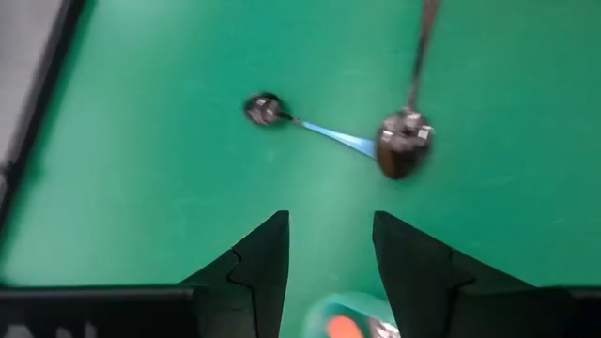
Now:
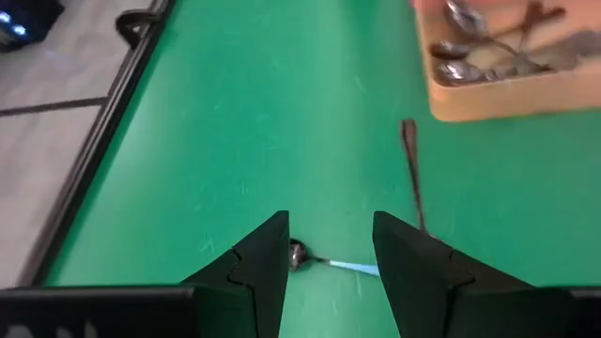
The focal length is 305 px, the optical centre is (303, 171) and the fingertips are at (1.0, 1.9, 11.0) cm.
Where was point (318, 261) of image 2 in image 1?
[290, 119]
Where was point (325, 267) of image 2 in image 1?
[299, 127]
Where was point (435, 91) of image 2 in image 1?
out of view
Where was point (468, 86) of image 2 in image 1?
out of view
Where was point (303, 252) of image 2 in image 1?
[281, 109]
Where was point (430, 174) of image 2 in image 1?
[443, 43]
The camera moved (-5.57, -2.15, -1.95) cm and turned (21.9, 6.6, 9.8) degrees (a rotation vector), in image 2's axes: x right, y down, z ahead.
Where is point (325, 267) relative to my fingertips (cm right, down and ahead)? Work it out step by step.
Same point in image 1: (299, 127)
Lens distortion: small
Corrected for the turn = (299, 127) rotated by (-21.9, -6.6, -9.8) degrees = (266, 250)
Shift in x = 266 − 325 = -59 px
Pixels from centre = 266 − 303 = -37 px
Depth = (focal length × move right − pixels from centre × move ahead) / shift = (305 × (-5.57) − (-37) × (-1.95)) / (-59) = (-1698.85 − 72.15) / (-59) = -1771 / (-59) = 30.0 cm
Right of the camera = (x − centre x) × depth / focal length = (325 − 303) × 30.0 / 305 = 2.2 cm
Down from the camera = (y − centre y) × depth / focal length = (267 − 171) × 30.0 / 305 = 9.4 cm
From the fingertips = (right, down, depth) − fingertips = (2.2, 9.4, 30.0) − (1.0, 1.9, 11.0) = (1.2, 7.5, 19.0) cm
Between the fingers? no
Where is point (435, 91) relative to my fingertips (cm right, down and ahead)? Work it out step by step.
Same point in image 1: out of view, so can't triangulate
Depth by eye ≈ 30.5 cm
Right of the camera = (x − centre x) × depth / focal length = (435 − 303) × 30.5 / 305 = 13.2 cm
Down from the camera = (y − centre y) × depth / focal length = (91 − 171) × 30.5 / 305 = -8.0 cm
From the fingertips = (right, down, depth) − fingertips = (13.2, -8.0, 30.5) − (1.0, 1.9, 11.0) = (12.2, -9.9, 19.5) cm
Between the fingers? no
